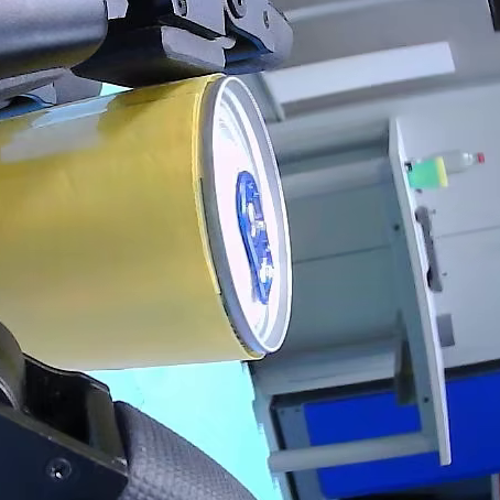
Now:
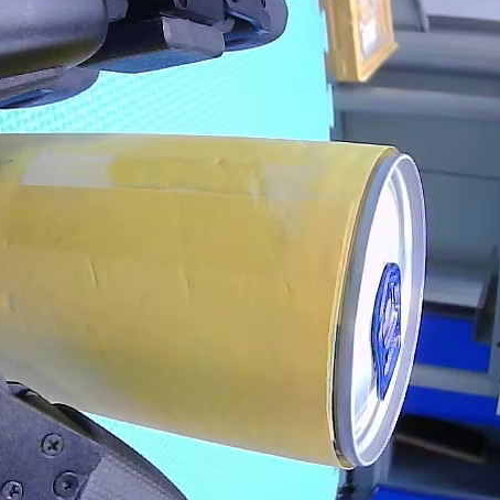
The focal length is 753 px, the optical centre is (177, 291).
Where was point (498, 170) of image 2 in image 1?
[383, 236]
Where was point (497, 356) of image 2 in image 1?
[426, 410]
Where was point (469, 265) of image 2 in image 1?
[377, 338]
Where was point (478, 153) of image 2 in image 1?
[360, 226]
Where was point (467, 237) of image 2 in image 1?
[368, 311]
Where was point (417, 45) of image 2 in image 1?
[277, 136]
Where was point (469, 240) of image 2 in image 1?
[371, 314]
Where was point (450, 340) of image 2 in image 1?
[377, 415]
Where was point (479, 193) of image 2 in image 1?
[370, 264]
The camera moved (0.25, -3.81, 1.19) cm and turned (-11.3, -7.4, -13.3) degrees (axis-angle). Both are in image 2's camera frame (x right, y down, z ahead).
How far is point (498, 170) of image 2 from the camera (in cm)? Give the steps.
Match in image 1: (383, 236)
Lens distortion: too large to triangulate
Estimated depth ≈ 212.7 cm
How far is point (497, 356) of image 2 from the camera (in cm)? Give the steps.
Match in image 1: (426, 410)
Lens distortion: too large to triangulate
Estimated depth ≈ 165.8 cm
